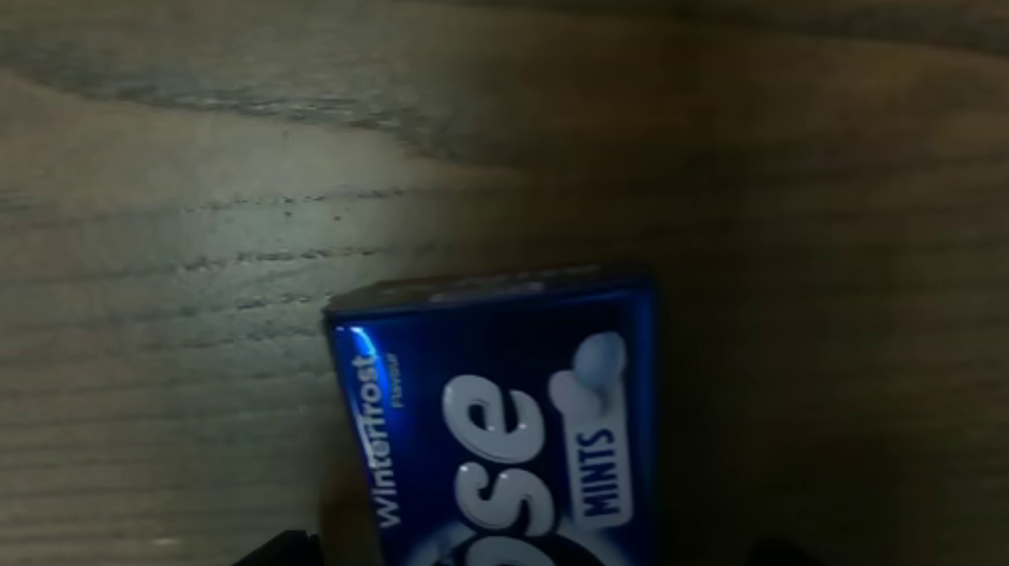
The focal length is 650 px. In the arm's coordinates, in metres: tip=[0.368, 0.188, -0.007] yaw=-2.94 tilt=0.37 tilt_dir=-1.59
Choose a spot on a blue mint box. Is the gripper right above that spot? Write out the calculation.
Blue mint box: pixel (509, 493)
Where the gripper would land: (549, 530)
Error right in the picture ≈ -0.005 m
Error up in the picture ≈ 0.012 m
Picture right, in the arm's axes = (cos(yaw), sin(yaw)) = (cos(-2.94), sin(-2.94)) = (-0.980, -0.200)
Picture up, in the arm's axes = (-sin(yaw), cos(yaw)) = (0.200, -0.980)
Move = error right × picture right + error up × picture up = -0.005 × (-0.980, -0.200) + 0.012 × (0.200, -0.980) = (0.007, -0.011) m
New position = tip + move = (0.368, 0.188) + (0.007, -0.011) = (0.375, 0.177) m
Length of the move = √(0.007² + (-0.011)²) = 0.013 m
Lined up (within 0.02 m)? 0.013 < 0.02, so yes
